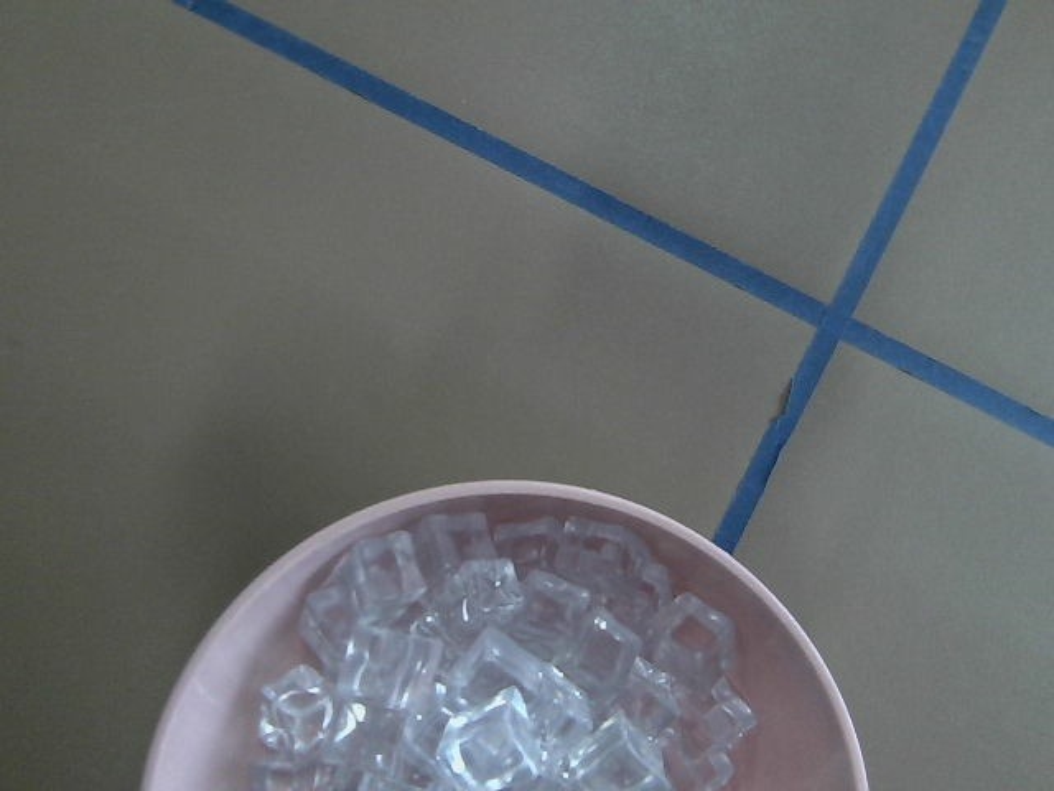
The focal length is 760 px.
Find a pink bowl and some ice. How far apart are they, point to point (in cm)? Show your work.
Pink bowl: at (802, 748), depth ≈ 23.7 cm
Ice: at (488, 745), depth ≈ 24.4 cm
Difference in the image plane ≈ 9.8 cm
Depth difference = 24.4 − 23.7 = 0.7 cm
Distance = √(difference in the image plane² + depth difference²) = √(9.8² + 0.7²) = 9.8 cm
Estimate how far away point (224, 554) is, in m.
0.303
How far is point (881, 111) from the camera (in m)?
0.309
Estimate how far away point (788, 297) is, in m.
0.308
